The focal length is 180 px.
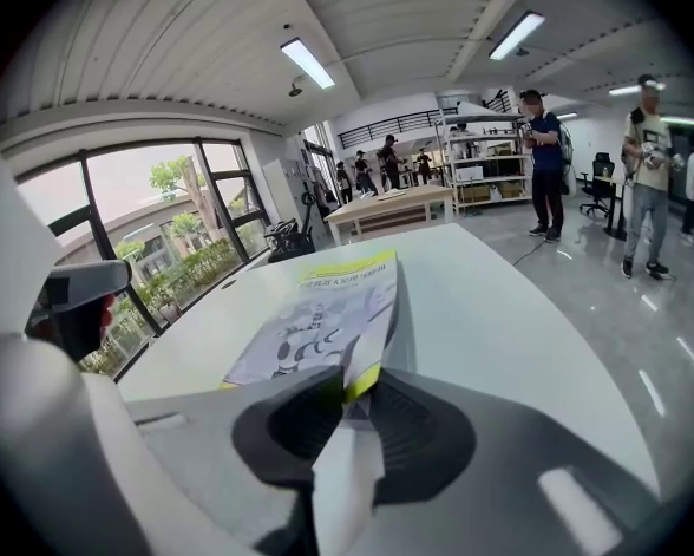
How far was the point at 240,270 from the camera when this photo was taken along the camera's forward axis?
256.1 centimetres

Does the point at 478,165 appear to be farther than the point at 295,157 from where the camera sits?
No

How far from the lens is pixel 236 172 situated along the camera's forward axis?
8.594 ft

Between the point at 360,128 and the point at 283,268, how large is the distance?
5856 millimetres

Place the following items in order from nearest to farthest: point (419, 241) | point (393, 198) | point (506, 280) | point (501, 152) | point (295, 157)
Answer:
1. point (506, 280)
2. point (419, 241)
3. point (393, 198)
4. point (501, 152)
5. point (295, 157)

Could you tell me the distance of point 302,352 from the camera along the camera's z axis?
0.553 feet

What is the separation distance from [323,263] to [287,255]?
1.804 metres

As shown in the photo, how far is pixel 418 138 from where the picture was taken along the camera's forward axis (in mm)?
4148

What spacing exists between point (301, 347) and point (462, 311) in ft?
0.579

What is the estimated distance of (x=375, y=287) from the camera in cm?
22.7

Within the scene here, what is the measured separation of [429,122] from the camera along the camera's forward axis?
149.10 inches

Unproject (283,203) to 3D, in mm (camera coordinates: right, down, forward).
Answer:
(-1172, -1371, 3078)

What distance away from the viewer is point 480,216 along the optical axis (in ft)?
8.532

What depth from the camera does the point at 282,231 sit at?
2077mm

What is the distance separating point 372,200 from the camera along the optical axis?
157.0 centimetres

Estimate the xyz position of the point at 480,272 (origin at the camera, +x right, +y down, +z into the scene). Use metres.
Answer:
(0.188, -0.009, 0.214)

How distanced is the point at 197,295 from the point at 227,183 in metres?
1.880

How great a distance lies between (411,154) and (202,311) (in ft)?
19.530

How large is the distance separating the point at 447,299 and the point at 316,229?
12.344 ft

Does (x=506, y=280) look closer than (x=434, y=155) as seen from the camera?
Yes

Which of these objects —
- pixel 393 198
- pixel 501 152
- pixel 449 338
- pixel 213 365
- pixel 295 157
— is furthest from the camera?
pixel 295 157

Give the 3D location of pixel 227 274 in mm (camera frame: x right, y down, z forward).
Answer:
(-1819, -56, 2442)
